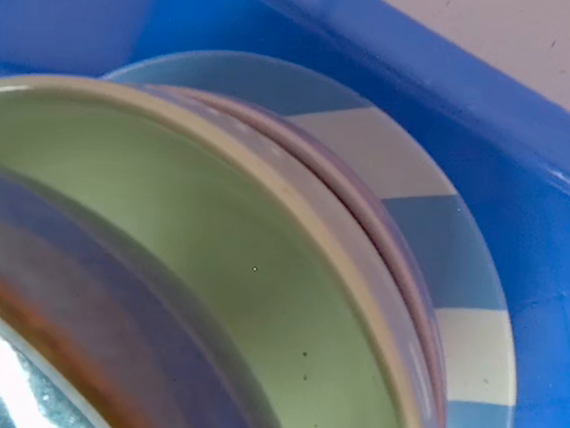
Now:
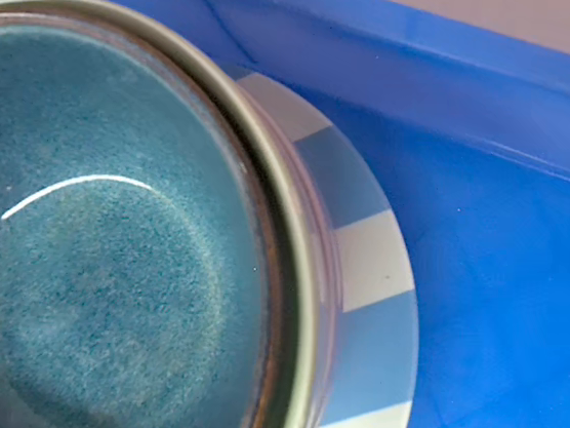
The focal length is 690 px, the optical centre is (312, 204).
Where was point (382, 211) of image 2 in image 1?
[491, 300]
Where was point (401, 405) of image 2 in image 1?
out of view
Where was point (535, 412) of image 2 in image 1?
out of view
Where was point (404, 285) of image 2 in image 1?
[503, 394]
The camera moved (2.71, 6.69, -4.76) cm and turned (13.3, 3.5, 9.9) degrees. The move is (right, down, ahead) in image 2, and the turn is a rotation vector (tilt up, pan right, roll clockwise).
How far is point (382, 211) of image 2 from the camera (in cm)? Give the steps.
Match in image 1: (491, 300)
Lens distortion: small, but non-square pixels can throw off triangulation
Depth by eye ≈ 25.5 cm
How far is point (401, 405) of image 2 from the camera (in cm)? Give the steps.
Match in image 1: out of view, so can't triangulate
Depth by eye ≈ 24.7 cm
